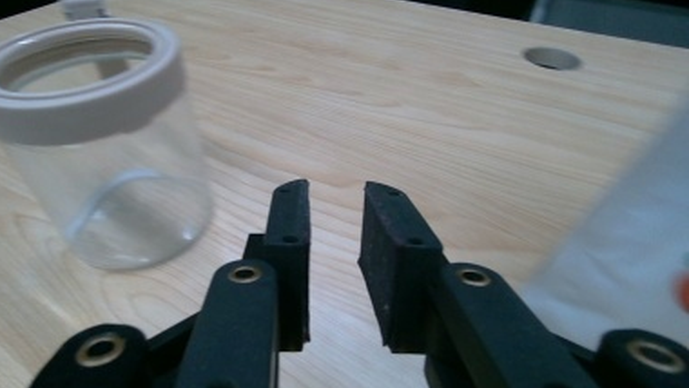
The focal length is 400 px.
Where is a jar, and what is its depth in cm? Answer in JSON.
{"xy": [102, 138], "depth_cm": 14.1}
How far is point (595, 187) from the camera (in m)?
0.23
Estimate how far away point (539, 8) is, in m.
1.34
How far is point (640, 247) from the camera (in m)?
0.20
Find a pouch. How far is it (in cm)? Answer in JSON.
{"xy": [628, 247], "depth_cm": 19.9}
